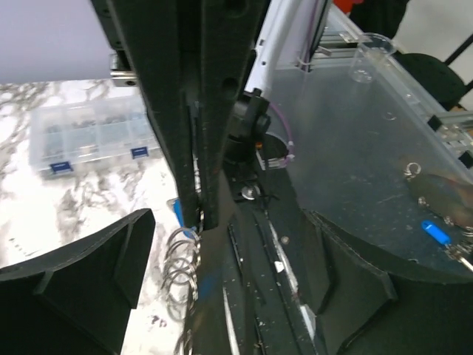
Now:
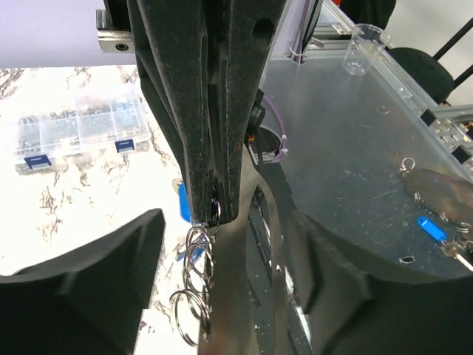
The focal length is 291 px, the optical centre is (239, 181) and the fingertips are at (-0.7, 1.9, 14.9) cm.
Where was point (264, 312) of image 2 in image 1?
[270, 310]
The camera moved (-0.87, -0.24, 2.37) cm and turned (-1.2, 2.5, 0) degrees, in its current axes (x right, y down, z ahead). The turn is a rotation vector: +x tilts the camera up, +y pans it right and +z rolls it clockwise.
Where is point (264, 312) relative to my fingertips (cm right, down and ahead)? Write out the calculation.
Same point in image 1: (270, 310)
Lens distortion: small
Corrected for the turn = (270, 310) rotated by (1.2, -2.5, 0) degrees = (257, 302)
Shift in y = 302 − 312 = -10 px
Pixels from centre = 302 − 181 = 121 px
Depth = (focal length × move down − pixels from centre × move ahead) / shift = (291 × (-0.24) − 121 × 2.37) / (-10) = (-69.84 − 286.77) / (-10) = -356.61 / (-10) = 35.7 cm
Right of the camera ≈ 3.2 cm
Down from the camera ≈ 16.2 cm
Offset = (right, down, depth) − fingertips = (3.2, 16.2, 35.7) − (-0.7, 1.9, 14.9) = (3.9, 14.3, 20.8) cm
Between the fingers? no
